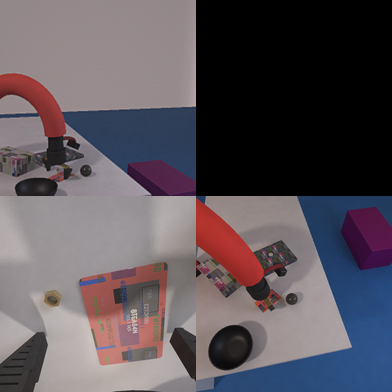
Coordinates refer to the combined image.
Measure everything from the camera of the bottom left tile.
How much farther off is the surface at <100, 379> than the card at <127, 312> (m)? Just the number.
0.037
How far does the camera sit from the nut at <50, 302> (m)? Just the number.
0.093
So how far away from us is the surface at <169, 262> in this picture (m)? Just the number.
0.089
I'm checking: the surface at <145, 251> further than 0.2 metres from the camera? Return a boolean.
false
